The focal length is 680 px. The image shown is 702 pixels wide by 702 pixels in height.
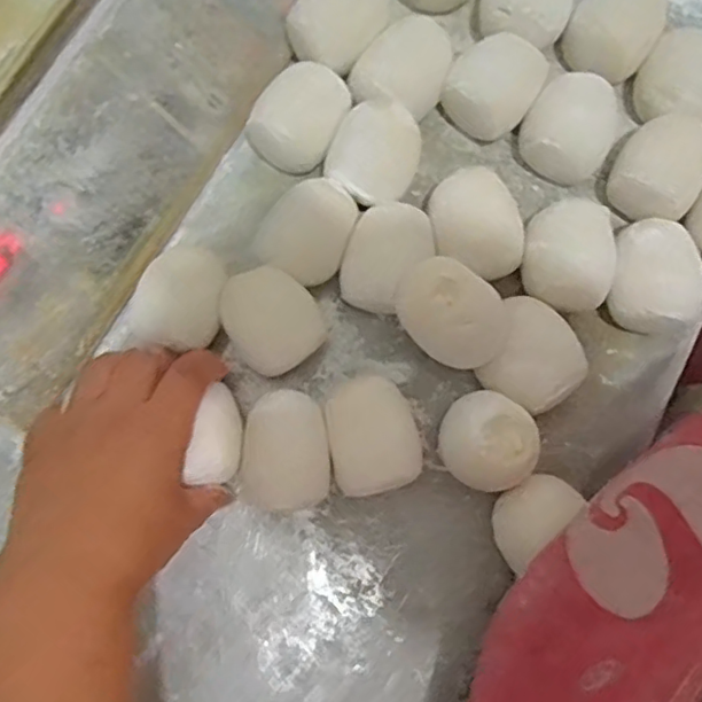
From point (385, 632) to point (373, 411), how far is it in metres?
0.129

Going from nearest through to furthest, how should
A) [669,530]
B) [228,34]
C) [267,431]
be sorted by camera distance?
[669,530] < [267,431] < [228,34]

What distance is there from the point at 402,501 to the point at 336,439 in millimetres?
60

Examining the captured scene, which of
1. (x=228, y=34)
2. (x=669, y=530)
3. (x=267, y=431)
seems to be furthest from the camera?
(x=228, y=34)

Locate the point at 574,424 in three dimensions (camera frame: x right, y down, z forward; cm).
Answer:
(13.3, 4.4, 40.5)

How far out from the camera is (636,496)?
31.5cm

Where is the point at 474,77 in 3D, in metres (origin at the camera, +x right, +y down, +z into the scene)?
(0.072, -0.159, 0.395)

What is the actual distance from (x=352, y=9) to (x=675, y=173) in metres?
0.216

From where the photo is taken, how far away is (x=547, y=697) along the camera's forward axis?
30.8cm

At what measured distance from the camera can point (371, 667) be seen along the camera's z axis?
38.4 cm

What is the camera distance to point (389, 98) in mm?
395

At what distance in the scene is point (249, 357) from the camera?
1.252ft

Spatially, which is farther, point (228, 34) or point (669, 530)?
point (228, 34)

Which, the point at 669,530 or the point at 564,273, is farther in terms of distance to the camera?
the point at 564,273

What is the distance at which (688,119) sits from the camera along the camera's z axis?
15.68 inches

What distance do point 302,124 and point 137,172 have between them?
99 mm

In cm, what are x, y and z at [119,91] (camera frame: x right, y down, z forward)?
(-12.8, -14.4, 37.4)

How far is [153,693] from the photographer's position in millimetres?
378

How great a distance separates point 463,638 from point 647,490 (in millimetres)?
142

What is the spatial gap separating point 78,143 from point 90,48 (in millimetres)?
50

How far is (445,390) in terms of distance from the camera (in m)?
0.407

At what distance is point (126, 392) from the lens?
0.330m

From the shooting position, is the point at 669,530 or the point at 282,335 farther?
the point at 282,335
